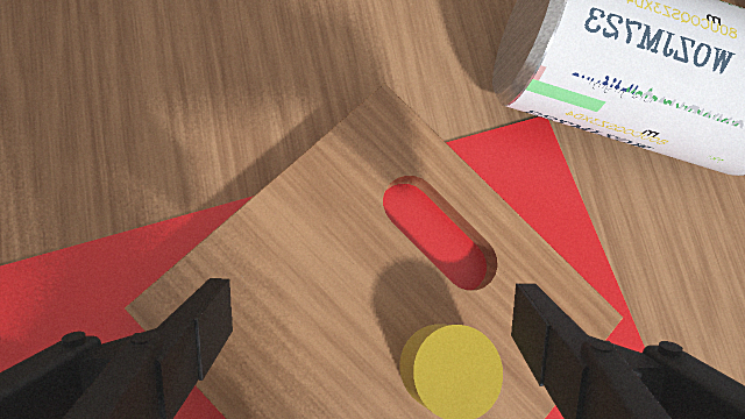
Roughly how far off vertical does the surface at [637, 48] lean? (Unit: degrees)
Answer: about 59°
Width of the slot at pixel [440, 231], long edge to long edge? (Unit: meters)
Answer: about 0.024 m
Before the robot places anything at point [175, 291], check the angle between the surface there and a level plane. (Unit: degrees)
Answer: about 0°
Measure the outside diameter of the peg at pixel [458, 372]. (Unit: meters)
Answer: about 0.032 m
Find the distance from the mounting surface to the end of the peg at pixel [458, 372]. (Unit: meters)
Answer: about 0.024 m
